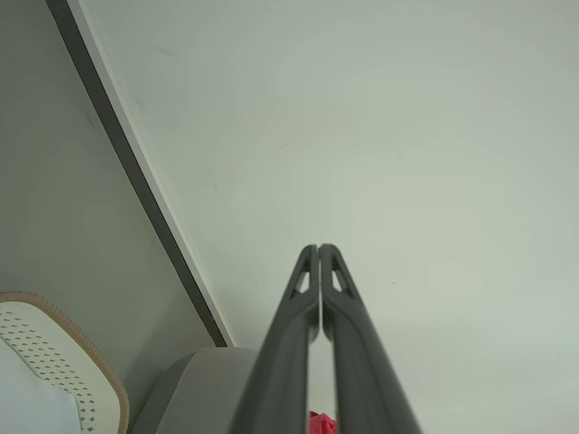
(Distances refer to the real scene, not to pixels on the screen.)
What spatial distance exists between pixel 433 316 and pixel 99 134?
961 millimetres

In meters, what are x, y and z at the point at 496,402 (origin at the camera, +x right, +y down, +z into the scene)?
(0.781, 0.702, 0.990)

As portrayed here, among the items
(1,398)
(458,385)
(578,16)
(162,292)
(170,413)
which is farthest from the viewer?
(458,385)

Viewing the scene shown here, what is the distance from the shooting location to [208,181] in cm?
69.5

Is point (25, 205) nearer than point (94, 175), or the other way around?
point (25, 205)

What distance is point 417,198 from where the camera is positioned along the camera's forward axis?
0.643 metres

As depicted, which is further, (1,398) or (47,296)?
(47,296)

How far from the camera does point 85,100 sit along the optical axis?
0.623 meters

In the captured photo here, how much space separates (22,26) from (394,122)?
2.204ft

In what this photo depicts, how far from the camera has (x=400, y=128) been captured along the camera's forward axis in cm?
57.6

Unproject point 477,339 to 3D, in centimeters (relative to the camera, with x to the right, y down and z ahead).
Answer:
(58.0, 38.0, 83.6)

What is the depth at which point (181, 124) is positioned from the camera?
0.636 metres

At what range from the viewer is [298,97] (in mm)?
575

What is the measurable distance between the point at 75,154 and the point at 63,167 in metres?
0.040

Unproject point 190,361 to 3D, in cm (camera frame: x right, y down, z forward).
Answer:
(-23.1, 34.0, 68.7)

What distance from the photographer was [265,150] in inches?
25.17

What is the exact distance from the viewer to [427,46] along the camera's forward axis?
19.78 inches

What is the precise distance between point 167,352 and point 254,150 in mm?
570

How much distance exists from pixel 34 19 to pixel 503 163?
921 millimetres

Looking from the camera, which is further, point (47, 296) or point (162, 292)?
point (162, 292)

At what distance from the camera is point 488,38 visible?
48.0 cm

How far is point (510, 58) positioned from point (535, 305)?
65.6 centimetres

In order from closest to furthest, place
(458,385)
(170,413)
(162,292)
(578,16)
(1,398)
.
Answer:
(1,398) → (578,16) → (170,413) → (162,292) → (458,385)
